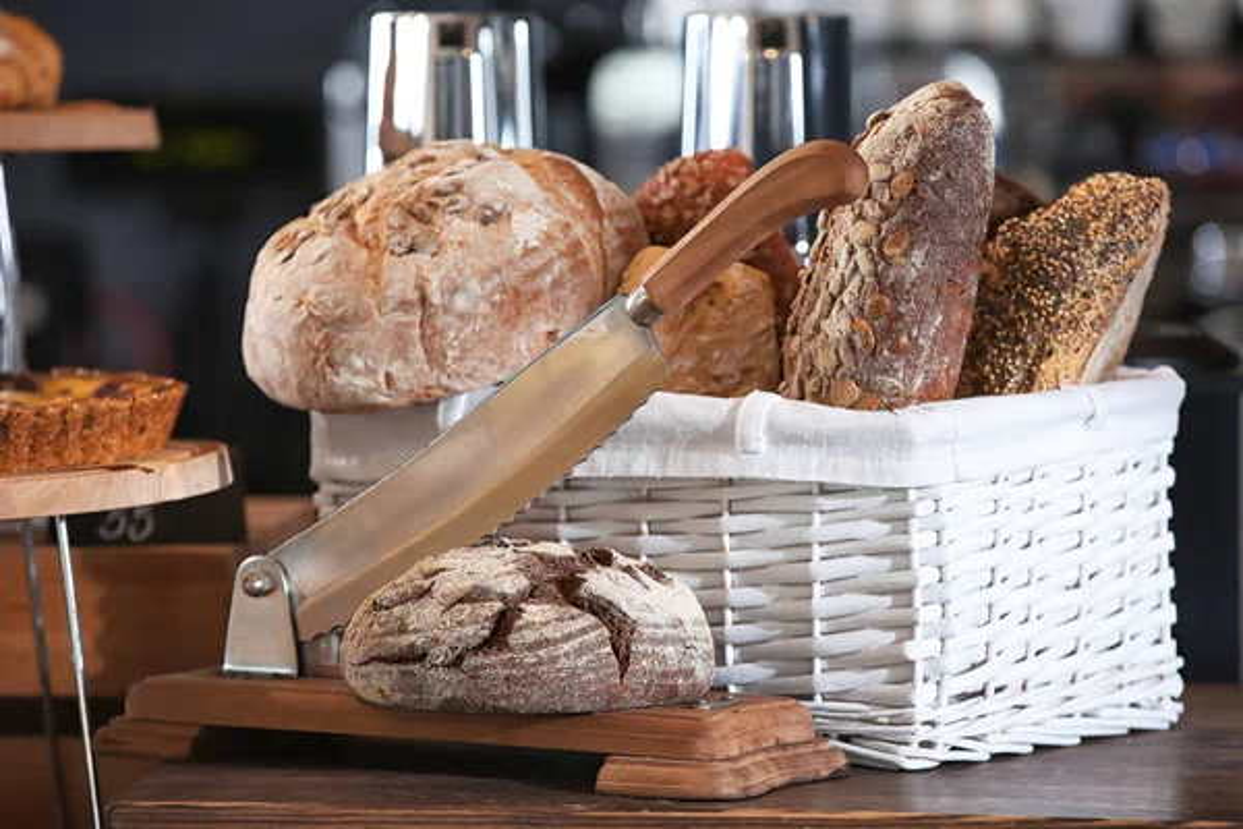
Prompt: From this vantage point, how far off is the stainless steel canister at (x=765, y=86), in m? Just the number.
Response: 1.90

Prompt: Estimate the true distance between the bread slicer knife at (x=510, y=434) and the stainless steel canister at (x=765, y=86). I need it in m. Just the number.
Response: 0.41

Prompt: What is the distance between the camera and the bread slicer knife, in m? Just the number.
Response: 1.58

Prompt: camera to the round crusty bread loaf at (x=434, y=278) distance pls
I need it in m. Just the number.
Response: 1.64

